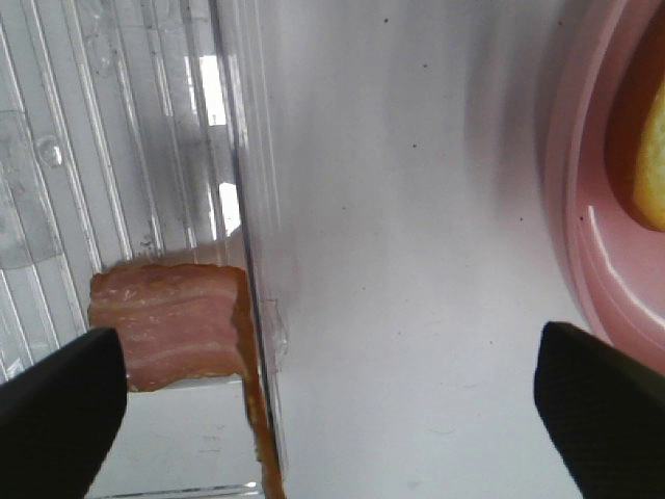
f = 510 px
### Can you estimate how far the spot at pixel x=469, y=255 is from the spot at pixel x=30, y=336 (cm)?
16.1 centimeters

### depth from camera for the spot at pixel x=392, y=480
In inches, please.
8.7 inches

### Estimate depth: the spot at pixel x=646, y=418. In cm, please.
8.4 centimeters

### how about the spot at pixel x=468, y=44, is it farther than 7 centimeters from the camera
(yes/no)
Yes

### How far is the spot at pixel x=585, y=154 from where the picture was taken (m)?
0.163 meters

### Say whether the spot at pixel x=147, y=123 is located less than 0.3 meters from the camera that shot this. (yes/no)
Yes

